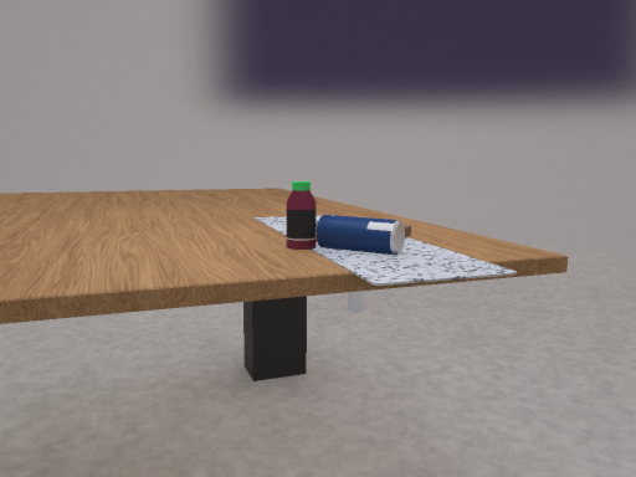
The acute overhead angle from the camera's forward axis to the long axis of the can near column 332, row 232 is 61 degrees.
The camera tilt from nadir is 81 degrees.
